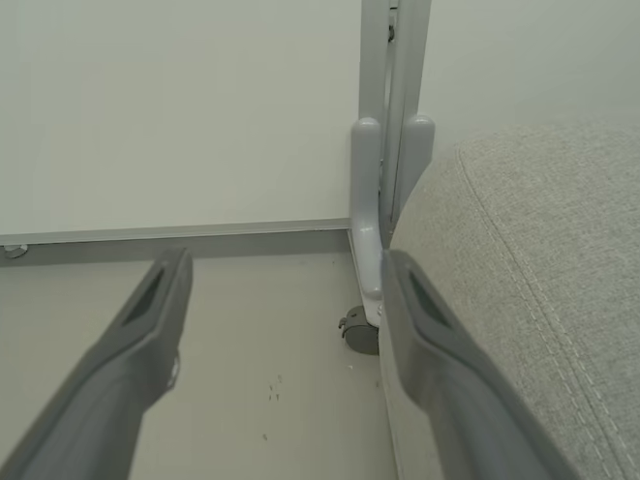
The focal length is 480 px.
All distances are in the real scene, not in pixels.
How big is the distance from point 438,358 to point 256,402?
517 mm

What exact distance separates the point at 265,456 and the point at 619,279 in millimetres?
404

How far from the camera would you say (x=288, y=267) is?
74.6 centimetres

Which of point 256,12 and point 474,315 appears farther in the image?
point 256,12

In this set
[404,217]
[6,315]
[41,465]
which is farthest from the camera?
[6,315]

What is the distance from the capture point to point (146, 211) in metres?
0.689

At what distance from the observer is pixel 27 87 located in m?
0.563

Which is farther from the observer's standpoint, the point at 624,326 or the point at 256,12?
the point at 256,12

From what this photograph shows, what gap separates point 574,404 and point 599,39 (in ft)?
1.796

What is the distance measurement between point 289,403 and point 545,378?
0.396 meters

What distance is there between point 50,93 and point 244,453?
19.70 inches

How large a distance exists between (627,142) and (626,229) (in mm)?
90

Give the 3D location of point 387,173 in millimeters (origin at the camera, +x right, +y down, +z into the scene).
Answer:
(92, -92, 670)

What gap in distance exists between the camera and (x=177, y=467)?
1.631 ft

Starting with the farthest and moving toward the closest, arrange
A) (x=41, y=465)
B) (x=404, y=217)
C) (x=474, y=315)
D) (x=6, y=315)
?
1. (x=6, y=315)
2. (x=404, y=217)
3. (x=474, y=315)
4. (x=41, y=465)

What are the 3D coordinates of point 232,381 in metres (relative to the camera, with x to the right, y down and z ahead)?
(-0.108, 0.175, 0.583)

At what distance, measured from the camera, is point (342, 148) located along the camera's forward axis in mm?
653

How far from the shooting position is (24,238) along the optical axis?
27.61 inches

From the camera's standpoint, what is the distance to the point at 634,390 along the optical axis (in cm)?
18.8

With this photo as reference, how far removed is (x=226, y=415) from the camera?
1.795 ft

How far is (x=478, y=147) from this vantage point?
1.167 ft

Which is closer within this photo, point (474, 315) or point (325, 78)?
point (474, 315)

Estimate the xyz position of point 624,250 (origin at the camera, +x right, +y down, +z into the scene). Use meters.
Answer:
(0.141, 0.005, 0.237)
